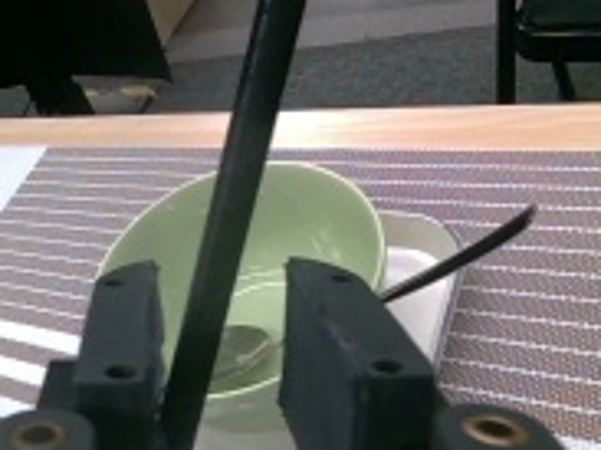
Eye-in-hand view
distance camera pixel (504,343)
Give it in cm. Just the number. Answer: 30.8
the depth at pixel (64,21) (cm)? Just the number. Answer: 142.8
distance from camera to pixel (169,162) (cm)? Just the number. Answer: 45.4
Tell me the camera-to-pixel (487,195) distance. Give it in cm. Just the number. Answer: 36.8
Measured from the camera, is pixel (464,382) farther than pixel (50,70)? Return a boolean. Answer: false
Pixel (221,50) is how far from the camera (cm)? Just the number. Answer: 179.1
